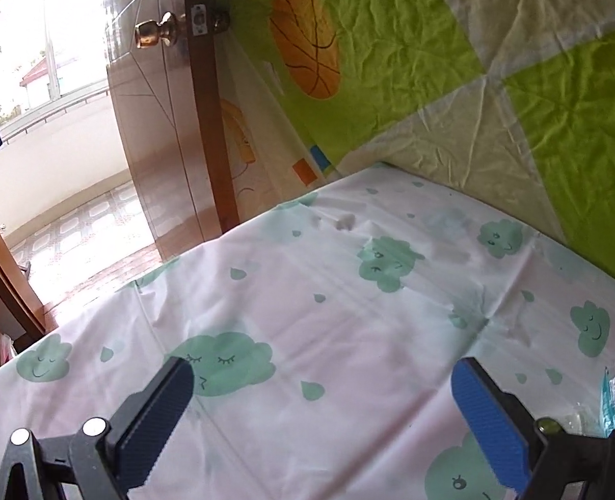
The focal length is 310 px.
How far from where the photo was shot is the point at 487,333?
174 millimetres

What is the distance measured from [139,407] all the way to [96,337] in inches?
5.93

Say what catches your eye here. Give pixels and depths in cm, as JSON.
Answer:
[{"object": "open wooden door", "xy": [161, 91], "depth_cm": 52.2}]

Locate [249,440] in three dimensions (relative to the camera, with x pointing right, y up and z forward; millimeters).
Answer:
(-30, -94, 132)

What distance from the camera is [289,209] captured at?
0.293 meters

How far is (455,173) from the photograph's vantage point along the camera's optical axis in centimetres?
29.7

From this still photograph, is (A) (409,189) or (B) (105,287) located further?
(B) (105,287)

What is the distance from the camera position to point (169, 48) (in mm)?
425

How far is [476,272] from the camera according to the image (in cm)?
22.1

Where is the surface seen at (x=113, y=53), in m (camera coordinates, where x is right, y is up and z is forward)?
(-0.594, 0.608, 0.672)

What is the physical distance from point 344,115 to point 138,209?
2075mm

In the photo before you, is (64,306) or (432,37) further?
(64,306)

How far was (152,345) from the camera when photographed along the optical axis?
6.98 inches

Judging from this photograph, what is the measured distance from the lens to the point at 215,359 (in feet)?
0.560

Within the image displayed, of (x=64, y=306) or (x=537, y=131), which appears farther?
(x=64, y=306)

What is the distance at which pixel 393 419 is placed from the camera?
0.453 feet

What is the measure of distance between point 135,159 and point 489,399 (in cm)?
111.5

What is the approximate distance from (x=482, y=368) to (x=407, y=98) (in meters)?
0.277
